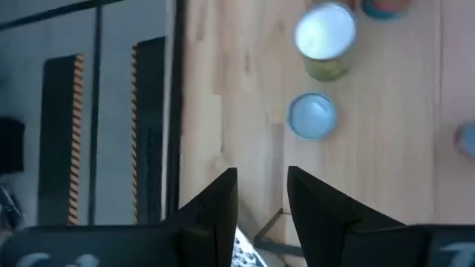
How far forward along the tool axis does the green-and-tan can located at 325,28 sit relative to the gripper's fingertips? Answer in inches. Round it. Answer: 8
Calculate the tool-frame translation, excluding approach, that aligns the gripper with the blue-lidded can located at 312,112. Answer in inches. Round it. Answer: right by 3, down by 1
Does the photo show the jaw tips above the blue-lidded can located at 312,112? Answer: no
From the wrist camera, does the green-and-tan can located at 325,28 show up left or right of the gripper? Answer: right
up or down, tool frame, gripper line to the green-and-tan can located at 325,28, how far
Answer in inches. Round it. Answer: up by 3
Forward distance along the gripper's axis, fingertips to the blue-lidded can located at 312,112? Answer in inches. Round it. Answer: 8
